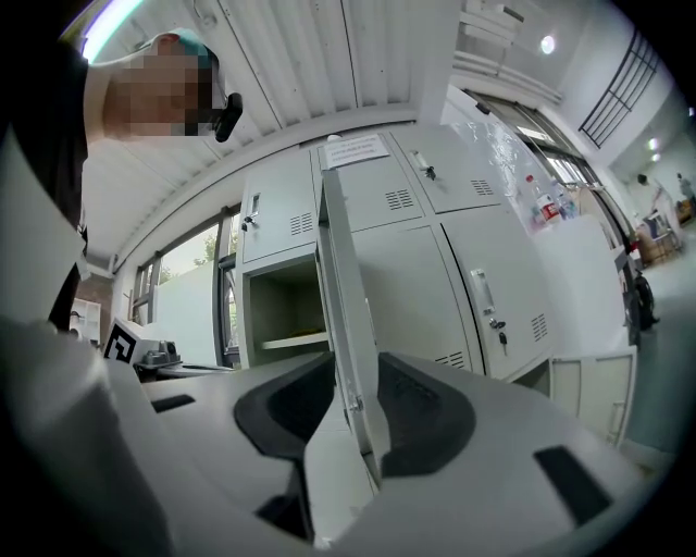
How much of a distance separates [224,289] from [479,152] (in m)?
1.970

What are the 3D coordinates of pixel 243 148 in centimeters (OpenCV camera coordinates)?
(-108.1, -126.6, 122.6)

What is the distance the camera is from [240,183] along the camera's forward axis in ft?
4.523

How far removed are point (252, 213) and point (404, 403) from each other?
632 mm

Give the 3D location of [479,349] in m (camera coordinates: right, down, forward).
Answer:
(0.296, 0.174, 0.306)

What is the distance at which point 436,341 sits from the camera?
328 mm

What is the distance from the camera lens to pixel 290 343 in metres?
0.414

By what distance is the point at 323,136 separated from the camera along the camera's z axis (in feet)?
4.021

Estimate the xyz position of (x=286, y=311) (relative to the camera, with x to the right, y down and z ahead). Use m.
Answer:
(-0.282, 0.160, 0.681)

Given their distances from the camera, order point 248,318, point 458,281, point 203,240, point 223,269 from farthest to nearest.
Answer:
point 203,240
point 223,269
point 248,318
point 458,281

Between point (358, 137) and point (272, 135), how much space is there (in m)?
1.292

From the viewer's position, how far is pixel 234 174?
4.287 ft

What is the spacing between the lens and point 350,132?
1216mm

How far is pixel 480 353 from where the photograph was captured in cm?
30.4

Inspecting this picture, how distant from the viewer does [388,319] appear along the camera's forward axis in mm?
356

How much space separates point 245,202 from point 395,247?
0.560m

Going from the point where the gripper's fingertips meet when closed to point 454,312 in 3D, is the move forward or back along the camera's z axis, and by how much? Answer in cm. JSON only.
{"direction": "forward", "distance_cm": 23.1}

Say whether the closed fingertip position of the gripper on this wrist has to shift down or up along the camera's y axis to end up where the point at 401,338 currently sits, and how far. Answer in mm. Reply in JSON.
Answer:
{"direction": "down", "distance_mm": 88}

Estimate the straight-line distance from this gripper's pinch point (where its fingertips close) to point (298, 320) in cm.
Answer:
75.6

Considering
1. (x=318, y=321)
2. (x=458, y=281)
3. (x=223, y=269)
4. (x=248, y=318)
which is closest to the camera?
(x=458, y=281)

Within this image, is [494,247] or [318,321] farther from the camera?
[318,321]

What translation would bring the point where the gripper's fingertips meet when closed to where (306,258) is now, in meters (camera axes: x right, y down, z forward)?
(-0.117, -0.099, 0.335)

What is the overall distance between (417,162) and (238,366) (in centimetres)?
180.9

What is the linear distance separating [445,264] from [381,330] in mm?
220

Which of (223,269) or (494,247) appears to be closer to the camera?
(494,247)

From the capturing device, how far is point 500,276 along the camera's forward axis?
0.336m

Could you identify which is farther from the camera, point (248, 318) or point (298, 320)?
point (298, 320)
